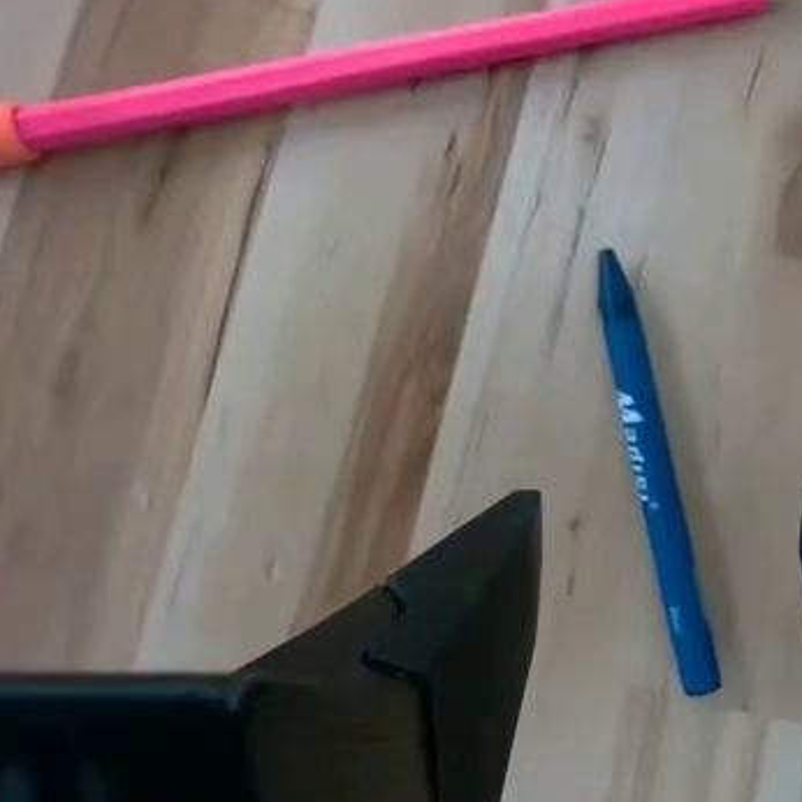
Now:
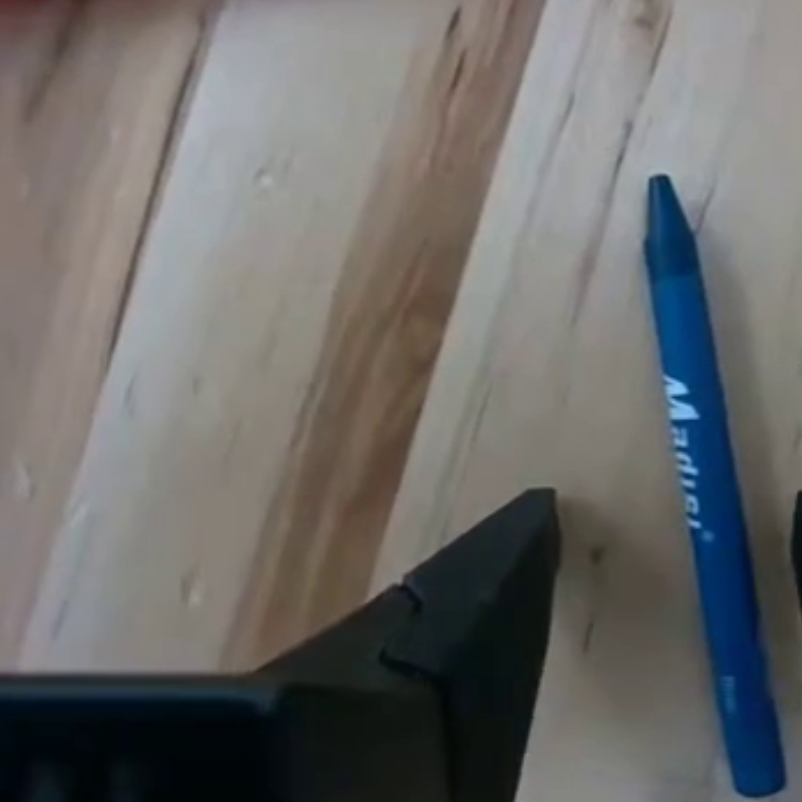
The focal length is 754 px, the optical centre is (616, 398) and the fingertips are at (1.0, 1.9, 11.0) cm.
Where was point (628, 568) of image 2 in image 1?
[598, 534]
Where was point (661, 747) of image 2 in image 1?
[626, 663]
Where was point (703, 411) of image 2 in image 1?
[646, 415]
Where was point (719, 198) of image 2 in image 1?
[650, 261]
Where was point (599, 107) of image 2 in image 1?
[560, 200]
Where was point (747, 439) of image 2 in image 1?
[679, 432]
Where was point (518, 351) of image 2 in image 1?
[508, 379]
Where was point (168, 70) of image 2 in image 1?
[243, 186]
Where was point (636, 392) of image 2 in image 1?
[596, 404]
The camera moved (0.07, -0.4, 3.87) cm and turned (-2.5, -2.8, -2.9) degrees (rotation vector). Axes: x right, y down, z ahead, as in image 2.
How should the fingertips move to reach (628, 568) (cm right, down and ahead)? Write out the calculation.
Same point in image 1: (598, 534)
Lens distortion: small
With the camera's turn undone = (598, 534) rotated by (2.5, 2.8, 2.9) degrees = (629, 500)
Shift in y = 500 − 568 = -68 px
Pixels from centre = 500 − 398 = 102 px
Depth = (focal length × move down − pixels from centre × move ahead) / shift = (754 × (-0.4) − 102 × 3.87) / (-68) = (-301.6 − 394.74) / (-68) = -696.34 / (-68) = 10.2 cm
Right of the camera = (x − centre x) × depth / focal length = (628 − 616) × 10.2 / 754 = 0.2 cm
Down from the camera = (y − centre y) × depth / focal length = (568 − 398) × 10.2 / 754 = 2.3 cm
From the fingertips = (right, down, depth) − fingertips = (0.2, 2.3, 10.2) − (1.0, 1.9, 11.0) = (-0.8, 0.4, -0.8) cm
Would closing now pinch that exact spot? yes
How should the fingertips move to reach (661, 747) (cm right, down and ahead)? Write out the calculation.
Same point in image 1: (626, 663)
Lens distortion: small
With the camera's turn undone = (626, 663) rotated by (2.5, 2.8, 2.9) degrees = (650, 628)
Shift in y = 628 − 747 = -119 px
Pixels from centre = 628 − 398 = 230 px
Depth = (focal length × move down − pixels from centre × move ahead) / shift = (754 × (-0.4) − 230 × 3.87) / (-119) = (-301.6 − 890.1) / (-119) = -1191.7 / (-119) = 10.0 cm
Right of the camera = (x − centre x) × depth / focal length = (661 − 616) × 10.0 / 754 = 0.6 cm
Down from the camera = (y − centre y) × depth / focal length = (747 − 398) × 10.0 / 754 = 4.6 cm
From the fingertips = (right, down, depth) − fingertips = (0.6, 4.6, 10.0) − (1.0, 1.9, 11.0) = (-0.4, 2.7, -1.0) cm
Would closing now pinch that exact spot? no
